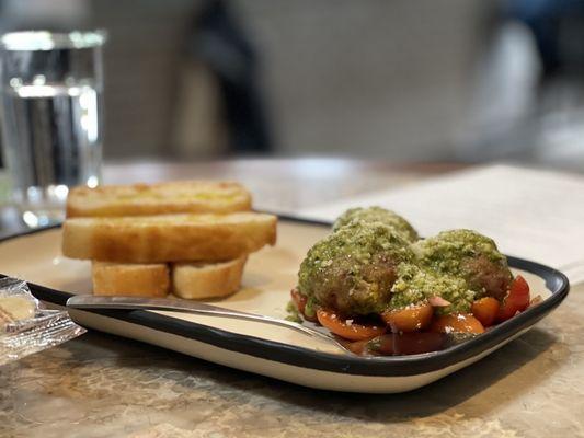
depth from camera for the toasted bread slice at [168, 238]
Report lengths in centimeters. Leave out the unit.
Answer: 81.0
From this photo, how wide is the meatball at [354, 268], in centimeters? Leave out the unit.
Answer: 5.5
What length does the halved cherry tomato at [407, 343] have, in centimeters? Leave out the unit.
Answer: 3.5
